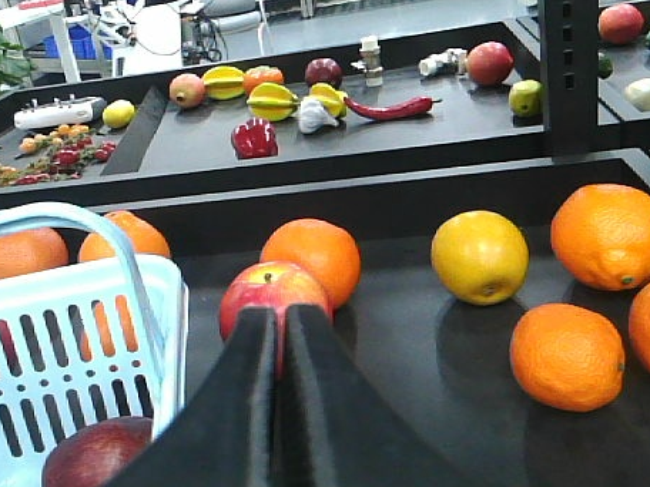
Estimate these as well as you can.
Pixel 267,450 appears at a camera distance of 79 millimeters.
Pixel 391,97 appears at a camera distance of 1332 millimeters.
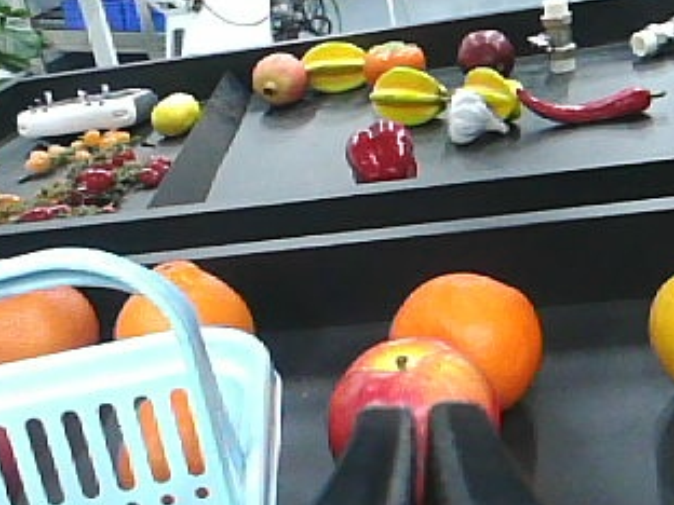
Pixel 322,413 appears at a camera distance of 721 millimeters.
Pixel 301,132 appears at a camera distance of 1386 millimeters.
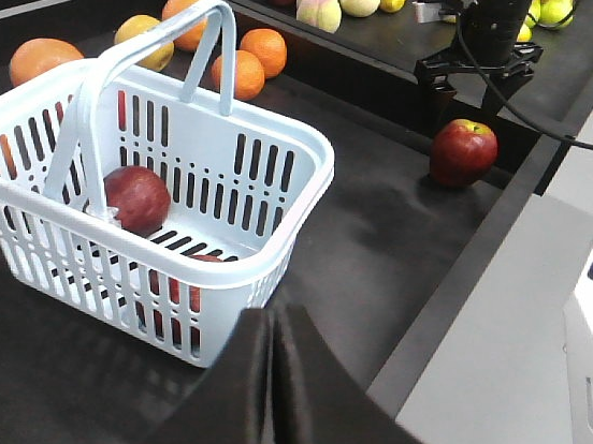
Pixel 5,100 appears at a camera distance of 416 millimeters.
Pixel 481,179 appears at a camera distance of 696 millimeters.
